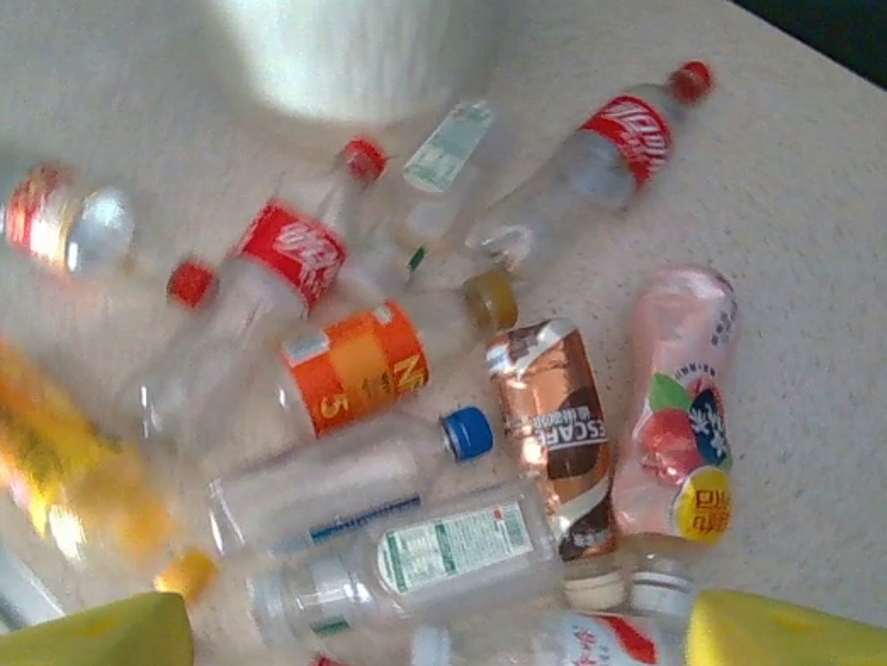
With image x growing to the right, if the target is the brown coffee bottle at 553,428 and the gripper is at the blue-capped bottle at 340,479, is the error (target x minus gripper x) positive or negative? positive
If I crop the image to keep only what lies left of the gripper, will the pink bottle at 680,420 still be in the crop? no
If I rotate the picture 90 degrees clockwise, is the gripper above or below the pink bottle at 680,420? above
From the camera, which is not to the left of the other, the blue-capped bottle at 340,479 or the brown coffee bottle at 553,428? the brown coffee bottle
